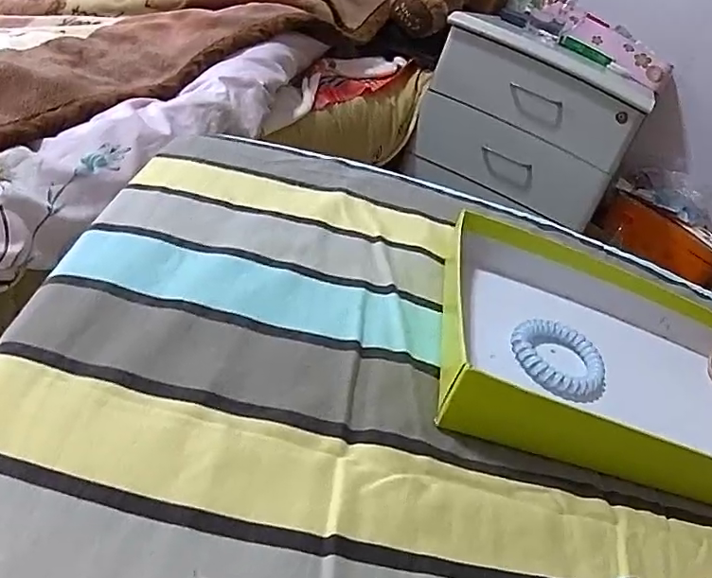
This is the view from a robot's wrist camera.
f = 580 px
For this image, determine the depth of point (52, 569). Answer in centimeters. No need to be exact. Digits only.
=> 15
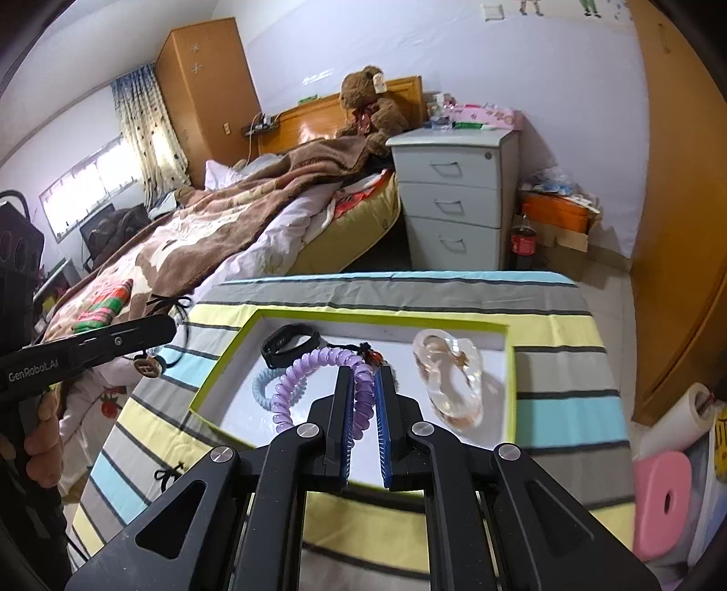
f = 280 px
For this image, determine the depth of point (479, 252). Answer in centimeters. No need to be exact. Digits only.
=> 95
